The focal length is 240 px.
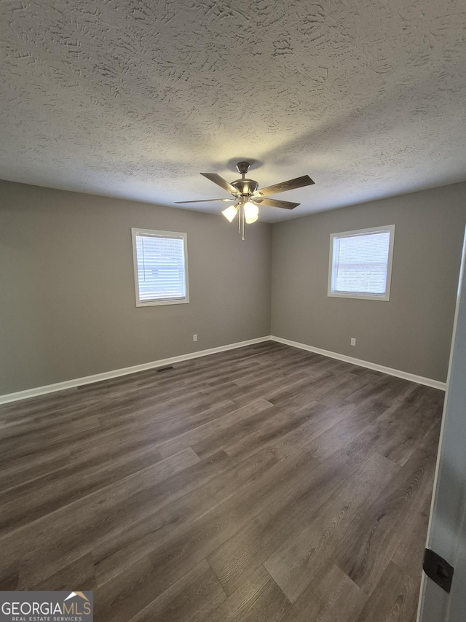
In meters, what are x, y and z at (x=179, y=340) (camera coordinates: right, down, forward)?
(-0.96, 0.52, 4.21)

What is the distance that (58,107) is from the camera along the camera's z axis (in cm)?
155

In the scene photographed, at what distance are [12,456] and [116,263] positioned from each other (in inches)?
96.3

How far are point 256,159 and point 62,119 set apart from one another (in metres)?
1.58

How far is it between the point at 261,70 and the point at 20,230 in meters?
3.10

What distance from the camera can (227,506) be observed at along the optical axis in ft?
5.12

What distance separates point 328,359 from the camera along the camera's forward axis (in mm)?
4203

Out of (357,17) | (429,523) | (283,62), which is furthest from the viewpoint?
(283,62)

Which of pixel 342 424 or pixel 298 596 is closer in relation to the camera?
pixel 298 596

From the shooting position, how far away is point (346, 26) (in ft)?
3.46

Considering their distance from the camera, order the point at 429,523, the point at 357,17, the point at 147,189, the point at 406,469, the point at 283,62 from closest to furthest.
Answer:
the point at 429,523 < the point at 357,17 < the point at 283,62 < the point at 406,469 < the point at 147,189

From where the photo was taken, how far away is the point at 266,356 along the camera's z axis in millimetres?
4375

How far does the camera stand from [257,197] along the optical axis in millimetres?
2596

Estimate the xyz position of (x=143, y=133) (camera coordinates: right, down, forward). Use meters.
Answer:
(-0.70, -1.38, 1.84)

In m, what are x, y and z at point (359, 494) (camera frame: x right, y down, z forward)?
(0.88, 1.28, 1.65)

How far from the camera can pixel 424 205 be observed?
3.11m

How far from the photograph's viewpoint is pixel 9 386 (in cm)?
290

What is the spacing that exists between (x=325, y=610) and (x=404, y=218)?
4.01 m

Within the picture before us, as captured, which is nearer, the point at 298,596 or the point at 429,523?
the point at 429,523

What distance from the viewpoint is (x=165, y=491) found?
1.68m

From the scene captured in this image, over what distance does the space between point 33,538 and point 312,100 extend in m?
3.17

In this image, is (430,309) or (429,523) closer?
(429,523)

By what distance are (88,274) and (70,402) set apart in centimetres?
167
